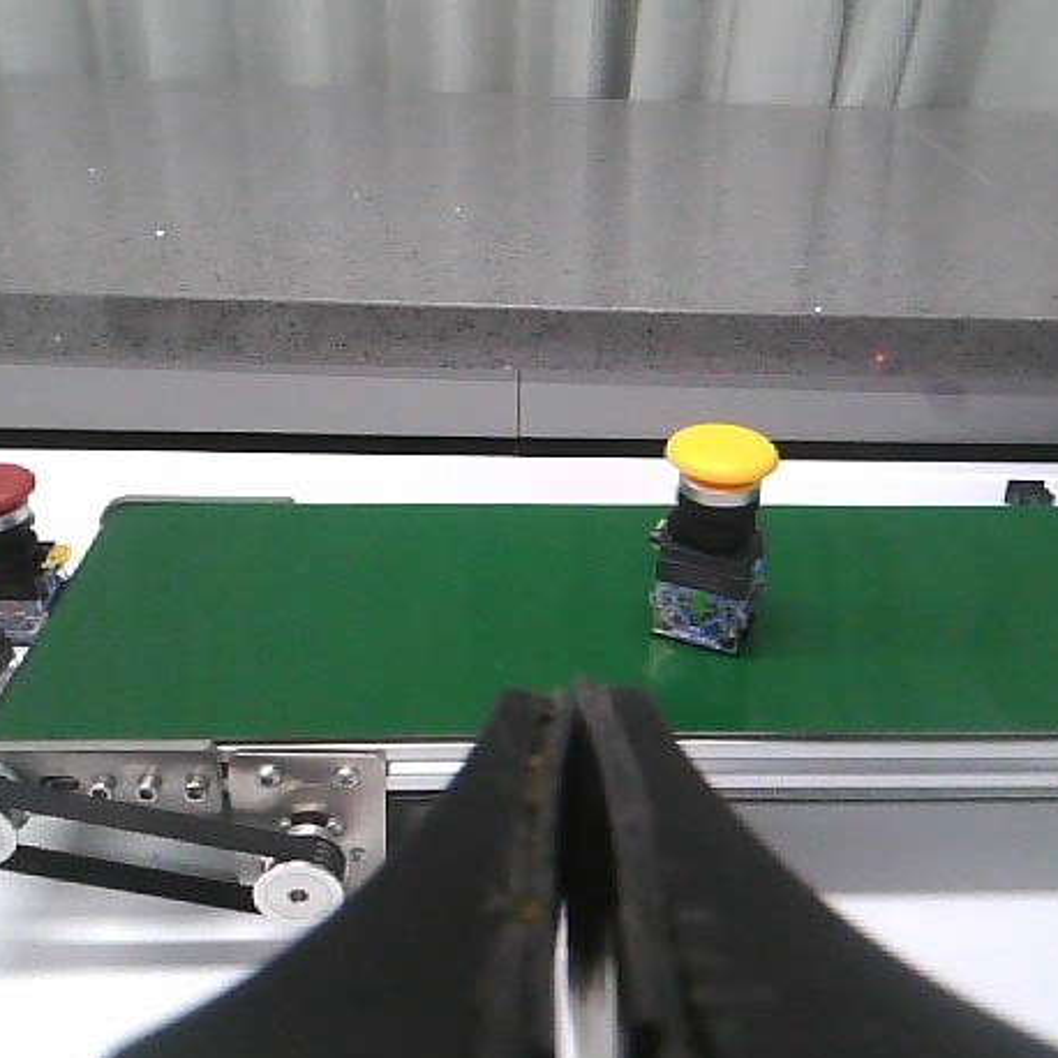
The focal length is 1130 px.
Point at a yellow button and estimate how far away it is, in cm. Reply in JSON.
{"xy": [724, 456], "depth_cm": 37.7}
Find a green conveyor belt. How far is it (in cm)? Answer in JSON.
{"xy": [262, 622], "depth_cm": 41.0}
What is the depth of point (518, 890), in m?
0.077
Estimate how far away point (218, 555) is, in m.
0.448
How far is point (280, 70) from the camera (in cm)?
117.1
